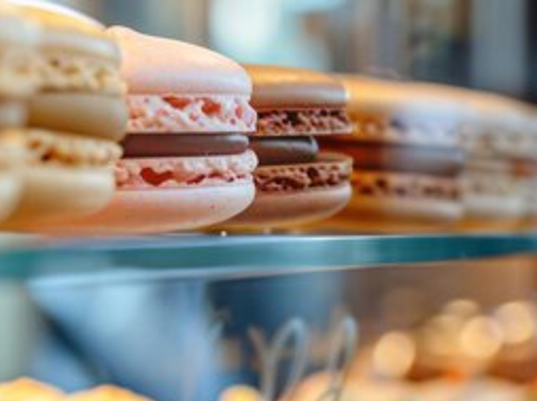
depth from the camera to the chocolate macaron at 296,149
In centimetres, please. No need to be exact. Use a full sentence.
The distance between the camera and the chocolate macaron at 296,149 comes out to 55 centimetres.
